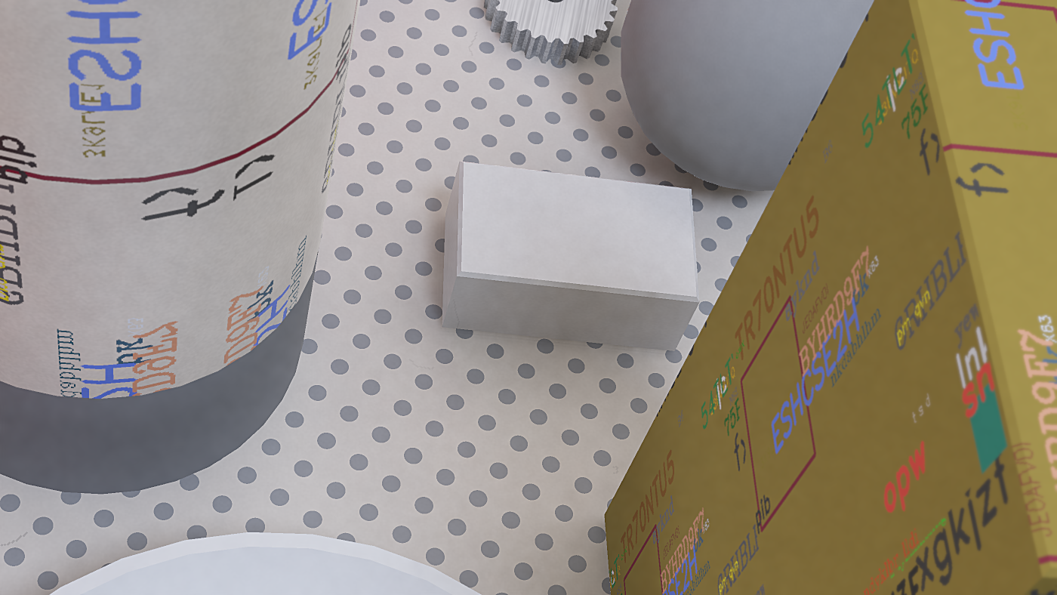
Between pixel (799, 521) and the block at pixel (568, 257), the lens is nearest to pixel (799, 521).
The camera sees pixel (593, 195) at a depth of thirty-nine centimetres.
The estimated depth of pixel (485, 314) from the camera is thirty-eight centimetres.
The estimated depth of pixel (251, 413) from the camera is thirty-six centimetres.
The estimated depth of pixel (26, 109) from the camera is twenty-five centimetres.
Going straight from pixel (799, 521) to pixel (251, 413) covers fourteen centimetres.
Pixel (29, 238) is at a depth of twenty-eight centimetres.
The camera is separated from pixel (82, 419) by thirty-three centimetres.
